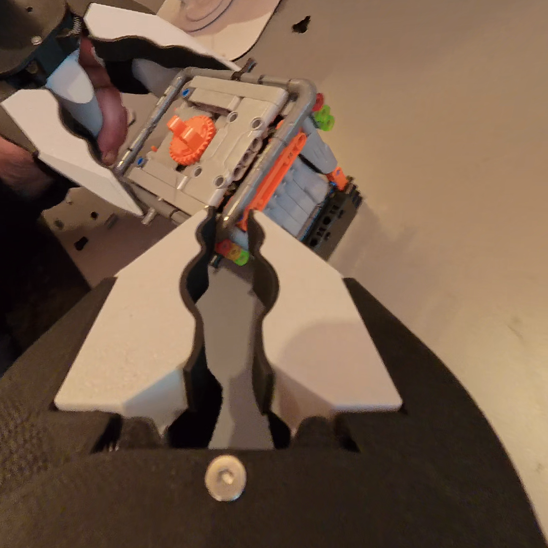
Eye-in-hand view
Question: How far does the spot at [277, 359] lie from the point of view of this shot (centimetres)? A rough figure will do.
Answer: Around 7 centimetres

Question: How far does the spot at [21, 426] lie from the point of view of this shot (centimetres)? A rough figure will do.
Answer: Around 6 centimetres

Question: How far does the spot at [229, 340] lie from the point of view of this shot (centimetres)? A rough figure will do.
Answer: Around 25 centimetres

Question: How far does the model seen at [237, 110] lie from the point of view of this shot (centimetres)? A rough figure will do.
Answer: Around 16 centimetres

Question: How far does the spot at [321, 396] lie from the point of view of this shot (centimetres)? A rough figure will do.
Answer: Around 7 centimetres

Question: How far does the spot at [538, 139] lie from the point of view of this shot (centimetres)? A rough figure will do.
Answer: Around 20 centimetres

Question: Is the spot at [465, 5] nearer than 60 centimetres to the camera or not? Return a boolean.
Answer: True

